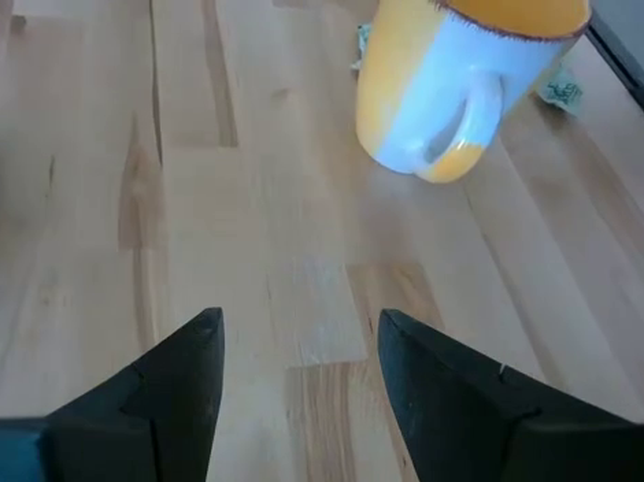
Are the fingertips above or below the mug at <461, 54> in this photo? The fingertips appear below the mug at <461, 54> in the photo.
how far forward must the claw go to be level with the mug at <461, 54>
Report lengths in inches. Approximately 4.0 inches.
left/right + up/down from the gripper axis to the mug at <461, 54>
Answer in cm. You'd move 7.1 centimetres to the right and 6.9 centimetres up.
